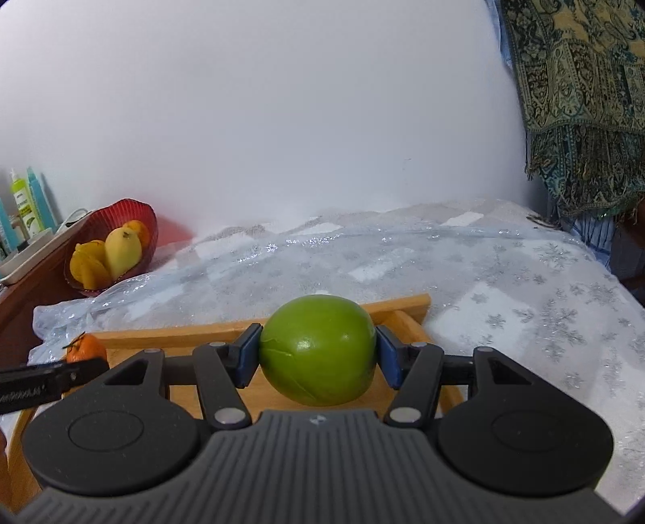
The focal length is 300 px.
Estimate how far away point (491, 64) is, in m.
0.386
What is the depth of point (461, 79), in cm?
41.1
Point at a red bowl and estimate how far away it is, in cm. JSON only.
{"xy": [97, 225], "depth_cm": 51.6}
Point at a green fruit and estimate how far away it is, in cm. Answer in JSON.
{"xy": [319, 348], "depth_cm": 11.1}
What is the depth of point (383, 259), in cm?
34.0
